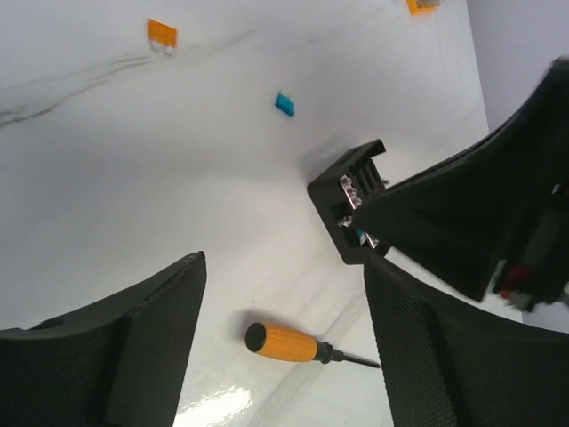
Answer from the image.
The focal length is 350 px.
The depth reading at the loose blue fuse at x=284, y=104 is 0.290 m.
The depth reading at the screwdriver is 0.231 m.
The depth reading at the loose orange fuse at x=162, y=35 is 0.225 m.
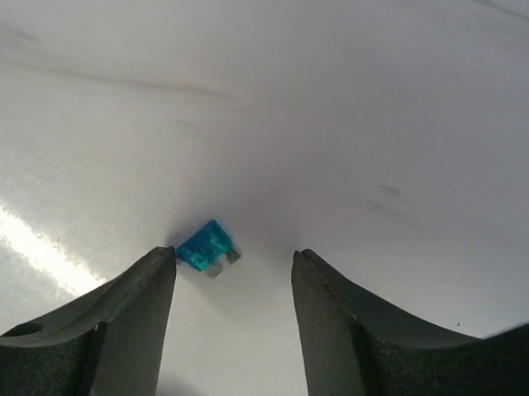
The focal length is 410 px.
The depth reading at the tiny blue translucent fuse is 0.150 m.
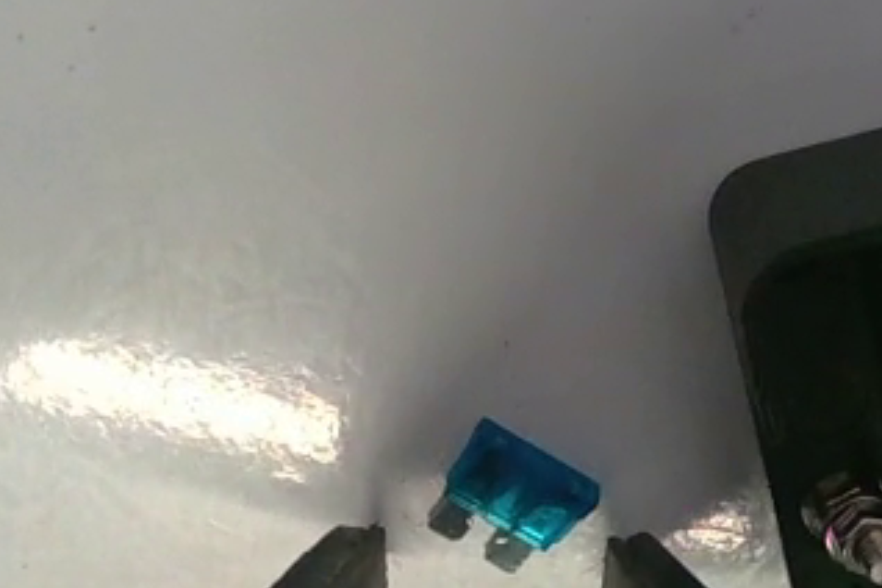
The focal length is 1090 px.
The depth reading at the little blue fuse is 0.147 m.
